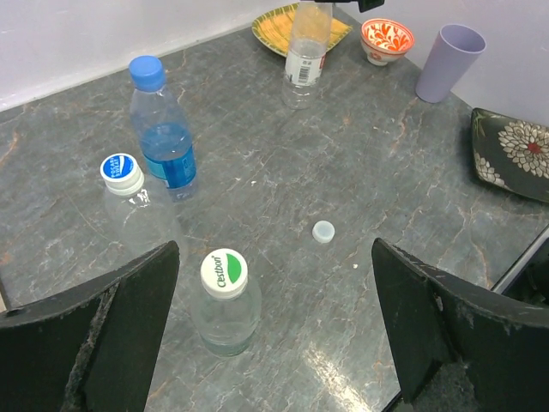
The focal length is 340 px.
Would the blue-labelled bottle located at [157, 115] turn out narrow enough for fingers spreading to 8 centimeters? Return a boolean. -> True
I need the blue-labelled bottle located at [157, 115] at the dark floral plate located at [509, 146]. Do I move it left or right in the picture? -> Right.
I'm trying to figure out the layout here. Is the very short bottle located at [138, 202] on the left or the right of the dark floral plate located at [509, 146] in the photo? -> Left.
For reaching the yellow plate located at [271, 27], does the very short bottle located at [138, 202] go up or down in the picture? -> Up.
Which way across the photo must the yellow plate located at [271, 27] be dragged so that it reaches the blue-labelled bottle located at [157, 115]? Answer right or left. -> Left.
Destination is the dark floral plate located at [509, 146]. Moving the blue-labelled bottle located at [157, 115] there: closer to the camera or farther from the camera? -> Farther.
